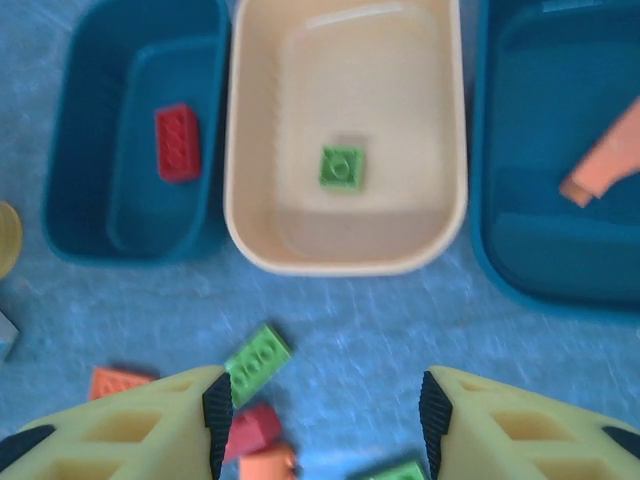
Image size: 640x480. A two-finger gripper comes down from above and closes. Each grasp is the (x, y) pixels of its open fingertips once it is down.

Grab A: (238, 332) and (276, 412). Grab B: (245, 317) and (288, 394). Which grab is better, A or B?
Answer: B

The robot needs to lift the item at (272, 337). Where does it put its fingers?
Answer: [[221, 378], [308, 336]]

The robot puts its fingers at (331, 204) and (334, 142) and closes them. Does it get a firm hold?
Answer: Yes

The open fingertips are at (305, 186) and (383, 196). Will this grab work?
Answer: Yes

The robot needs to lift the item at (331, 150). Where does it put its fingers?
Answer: [[314, 171], [378, 174]]

